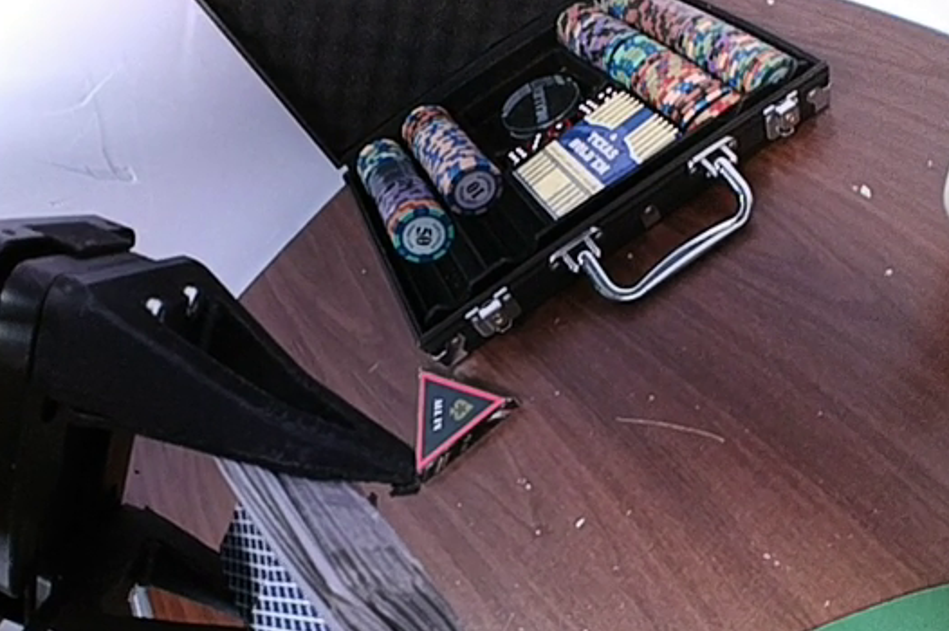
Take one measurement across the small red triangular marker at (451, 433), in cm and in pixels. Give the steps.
True size ≈ 4.3 cm
Edges: (442, 462), (467, 387)
Size in the image = sqrt((467 - 442)^2 + (462 - 387)^2) = 79 px
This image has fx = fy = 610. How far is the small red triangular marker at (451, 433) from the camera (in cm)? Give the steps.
Depth = focal length * true size / size in the image = 610 * 4.3 / 79 = 33.2 cm
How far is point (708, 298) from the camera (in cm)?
29.9
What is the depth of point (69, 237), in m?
0.105
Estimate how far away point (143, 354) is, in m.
0.093
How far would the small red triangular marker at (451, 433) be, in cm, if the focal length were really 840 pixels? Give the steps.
Depth = focal length * true size / size in the image = 840 * 4.3 / 79 = 45.7 cm
